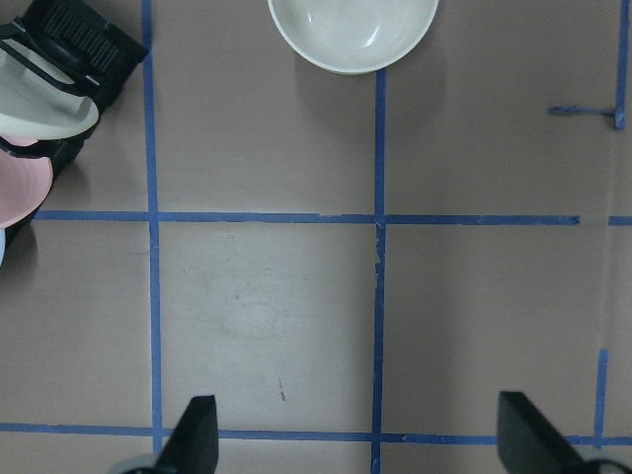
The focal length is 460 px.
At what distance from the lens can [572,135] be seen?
18.49 inches

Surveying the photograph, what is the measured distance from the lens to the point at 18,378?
507mm

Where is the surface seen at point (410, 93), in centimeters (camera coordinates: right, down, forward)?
(9.3, -14.7, 47.0)

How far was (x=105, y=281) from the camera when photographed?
1.626 feet

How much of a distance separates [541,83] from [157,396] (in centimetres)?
52.7

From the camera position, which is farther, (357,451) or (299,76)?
(357,451)

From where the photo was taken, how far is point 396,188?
0.479 meters

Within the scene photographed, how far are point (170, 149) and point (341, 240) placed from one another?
204 mm

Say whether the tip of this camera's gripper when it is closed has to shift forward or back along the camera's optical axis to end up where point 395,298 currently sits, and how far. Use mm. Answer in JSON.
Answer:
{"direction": "forward", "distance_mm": 329}

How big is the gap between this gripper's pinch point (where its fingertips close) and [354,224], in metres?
0.332

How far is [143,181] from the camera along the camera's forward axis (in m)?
0.485

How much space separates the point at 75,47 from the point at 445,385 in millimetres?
525

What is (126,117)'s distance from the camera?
0.480m

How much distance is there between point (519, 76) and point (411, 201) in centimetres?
16.8

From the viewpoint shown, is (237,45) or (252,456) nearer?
(237,45)

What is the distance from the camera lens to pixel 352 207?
482 mm

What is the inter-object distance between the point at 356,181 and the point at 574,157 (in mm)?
225

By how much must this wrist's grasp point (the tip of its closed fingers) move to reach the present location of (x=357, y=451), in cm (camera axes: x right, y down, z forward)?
(3.0, 18.1, 34.6)

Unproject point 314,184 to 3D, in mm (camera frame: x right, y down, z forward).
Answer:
(-6, -55, 481)

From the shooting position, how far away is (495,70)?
46.6 centimetres

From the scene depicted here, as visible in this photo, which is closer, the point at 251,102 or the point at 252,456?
the point at 251,102

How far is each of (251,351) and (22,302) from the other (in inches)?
10.13

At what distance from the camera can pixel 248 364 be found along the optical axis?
19.68 inches

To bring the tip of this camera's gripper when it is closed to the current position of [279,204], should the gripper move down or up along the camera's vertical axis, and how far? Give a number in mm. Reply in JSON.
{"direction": "up", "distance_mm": 92}

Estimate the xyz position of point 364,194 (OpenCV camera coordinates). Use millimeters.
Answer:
(47, -44, 481)
